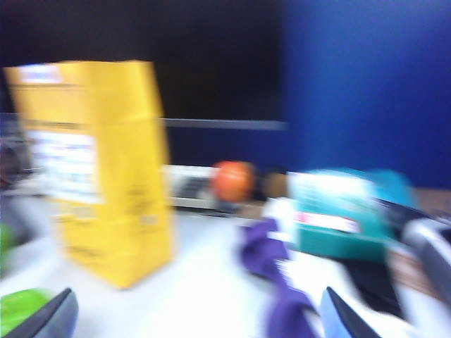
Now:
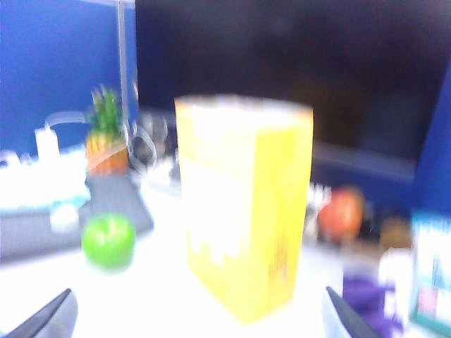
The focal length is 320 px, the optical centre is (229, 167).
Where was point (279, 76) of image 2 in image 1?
[149, 54]
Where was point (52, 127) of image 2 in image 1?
out of view
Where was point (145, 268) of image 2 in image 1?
[24, 270]
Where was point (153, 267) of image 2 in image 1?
[34, 268]
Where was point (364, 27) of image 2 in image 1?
out of view
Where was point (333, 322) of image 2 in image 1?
on the gripper
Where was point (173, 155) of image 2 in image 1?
hidden
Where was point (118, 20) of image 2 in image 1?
out of view
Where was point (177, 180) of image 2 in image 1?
hidden
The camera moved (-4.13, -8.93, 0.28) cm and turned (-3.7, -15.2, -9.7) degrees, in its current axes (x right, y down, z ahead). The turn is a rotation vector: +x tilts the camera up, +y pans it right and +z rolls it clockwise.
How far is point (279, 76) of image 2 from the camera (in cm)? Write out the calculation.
Same point in image 1: (149, 54)
Lens distortion: small
Corrected for the turn = (149, 54) rotated by (3.7, 15.2, 9.7) degrees = (256, 28)
Shift in y = 28 - 76 = -48 px
Pixels from centre = 28 - 167 = -139 px
Depth = (focal length * move down - pixels from centre * move ahead) / shift = (320 * (-8.93) - (-139) * 0.28) / (-48) = (-2857.6 - (-38.92)) / (-48) = -2818.68 / (-48) = 58.7 cm
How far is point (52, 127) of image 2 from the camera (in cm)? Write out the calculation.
Same point in image 1: out of view, so can't triangulate
Depth: about 85.8 cm
